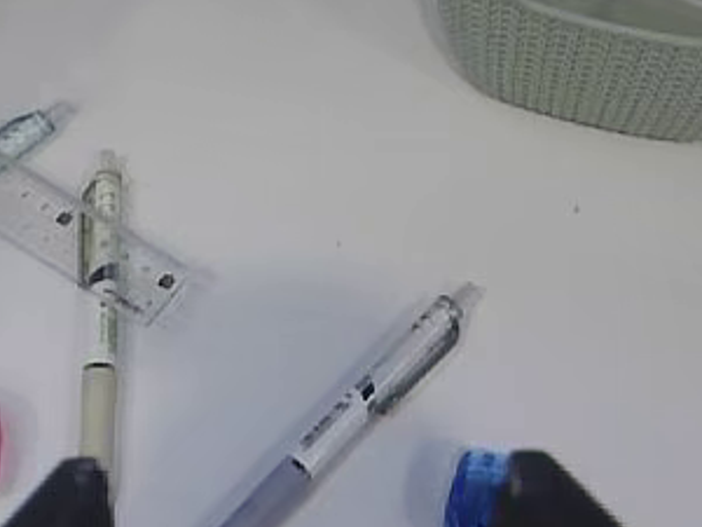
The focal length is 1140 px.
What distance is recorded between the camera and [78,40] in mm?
493

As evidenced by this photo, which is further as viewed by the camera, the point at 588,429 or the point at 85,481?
the point at 588,429

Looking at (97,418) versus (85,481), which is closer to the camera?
(85,481)

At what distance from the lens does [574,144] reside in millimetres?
466

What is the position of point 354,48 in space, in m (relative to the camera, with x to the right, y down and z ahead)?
(0.001, -0.092, 0.490)

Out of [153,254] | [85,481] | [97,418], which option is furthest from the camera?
[153,254]

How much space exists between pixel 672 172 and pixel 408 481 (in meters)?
0.17

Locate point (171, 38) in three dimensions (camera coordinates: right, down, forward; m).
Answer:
(-0.078, -0.098, 0.494)

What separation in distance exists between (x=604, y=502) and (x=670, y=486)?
0.076 ft

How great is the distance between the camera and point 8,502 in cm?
39.9

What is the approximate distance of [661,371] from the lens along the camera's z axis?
16.53 inches

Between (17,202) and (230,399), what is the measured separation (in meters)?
0.12

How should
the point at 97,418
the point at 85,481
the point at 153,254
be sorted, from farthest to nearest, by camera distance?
the point at 153,254
the point at 97,418
the point at 85,481

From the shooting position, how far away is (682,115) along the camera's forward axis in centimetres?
44.0

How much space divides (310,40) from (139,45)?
0.07 meters

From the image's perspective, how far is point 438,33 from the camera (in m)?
0.49

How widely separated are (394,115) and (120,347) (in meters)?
0.15

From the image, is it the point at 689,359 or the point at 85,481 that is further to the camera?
the point at 689,359

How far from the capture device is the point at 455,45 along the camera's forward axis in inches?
18.40

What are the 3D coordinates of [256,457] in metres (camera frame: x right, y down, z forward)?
(-0.034, 0.069, 0.405)

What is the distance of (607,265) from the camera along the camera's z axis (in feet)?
1.44

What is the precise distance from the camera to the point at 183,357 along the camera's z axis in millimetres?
424

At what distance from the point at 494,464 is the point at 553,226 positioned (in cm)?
10.6
